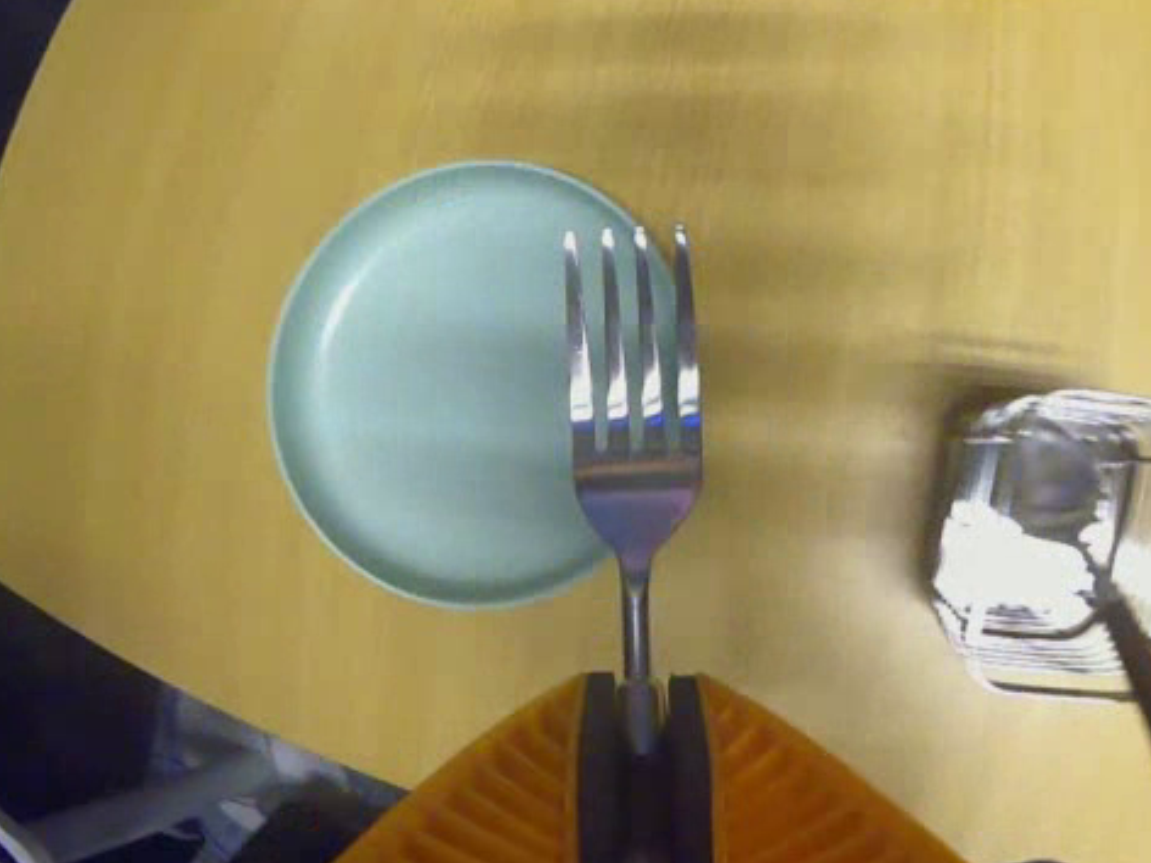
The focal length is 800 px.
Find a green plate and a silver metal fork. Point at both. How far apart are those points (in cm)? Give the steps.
Green plate: pixel (420, 335), depth ≈ 35.6 cm
Silver metal fork: pixel (637, 432), depth ≈ 15.9 cm
Difference in the image plane ≈ 10.8 cm
Depth difference = 35.6 − 15.9 = 19.7 cm
Straight-line distance = √(difference in the image plane² + depth difference²) = √(10.8² + 19.7²) = 22.5 cm
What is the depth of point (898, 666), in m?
0.301
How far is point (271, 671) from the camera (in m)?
0.368
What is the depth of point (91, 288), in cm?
42.3
